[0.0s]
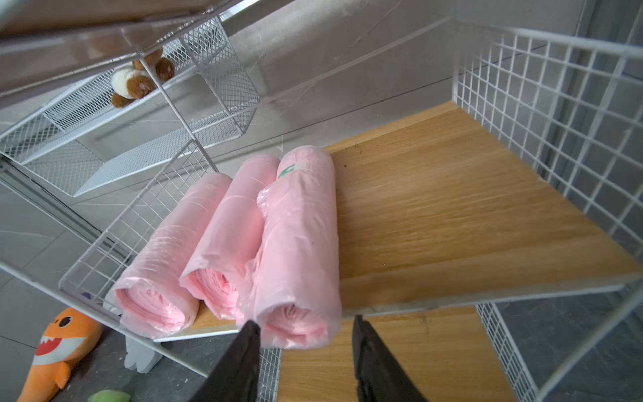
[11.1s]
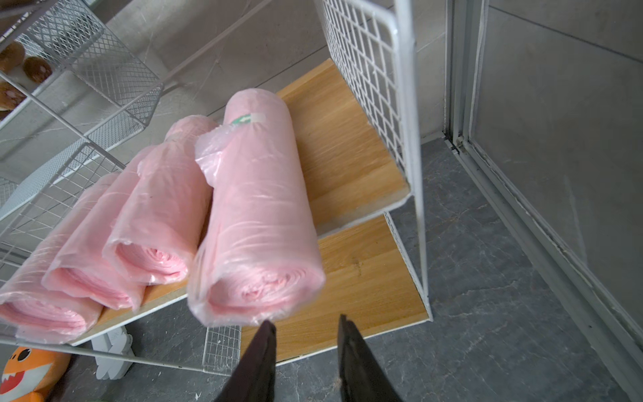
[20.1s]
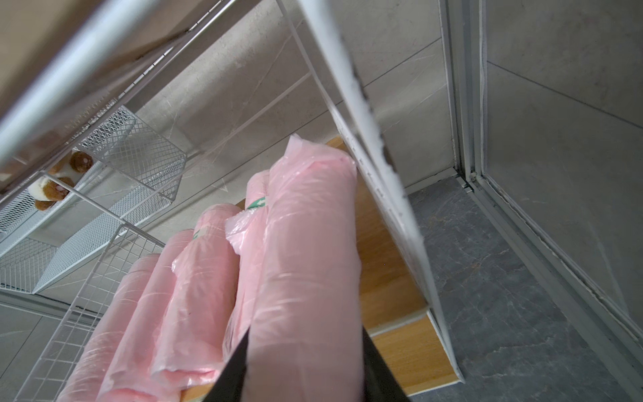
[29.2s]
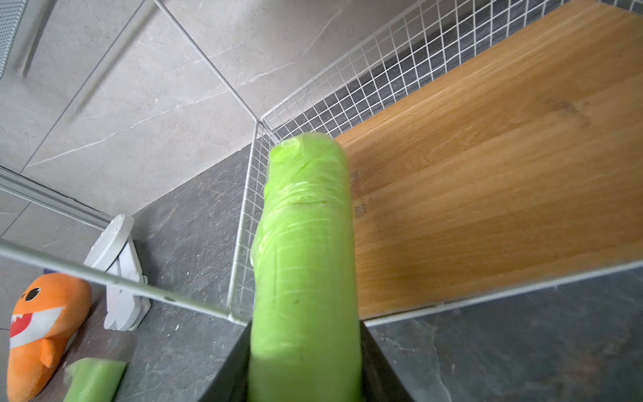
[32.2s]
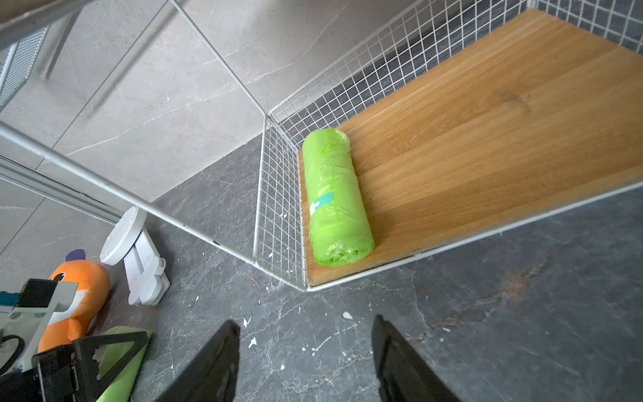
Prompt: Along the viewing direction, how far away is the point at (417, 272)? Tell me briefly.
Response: The depth is 184 mm.

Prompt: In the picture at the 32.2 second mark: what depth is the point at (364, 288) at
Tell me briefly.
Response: Approximately 201 mm.

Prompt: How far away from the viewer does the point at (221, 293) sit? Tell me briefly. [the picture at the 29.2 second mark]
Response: That's 267 mm.

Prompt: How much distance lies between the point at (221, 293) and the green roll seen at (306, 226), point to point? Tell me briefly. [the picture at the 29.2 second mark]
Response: The distance is about 227 mm.

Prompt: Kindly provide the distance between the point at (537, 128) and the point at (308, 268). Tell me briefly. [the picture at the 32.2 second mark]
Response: About 220 mm.

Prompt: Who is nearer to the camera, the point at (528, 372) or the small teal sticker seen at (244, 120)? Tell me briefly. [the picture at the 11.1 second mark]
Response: That would be the small teal sticker seen at (244, 120).

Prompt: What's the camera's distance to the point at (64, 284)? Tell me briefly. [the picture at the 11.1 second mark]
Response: Roughly 139 mm from the viewpoint.

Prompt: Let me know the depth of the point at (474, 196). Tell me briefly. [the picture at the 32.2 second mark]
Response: Somewhere near 176 mm.

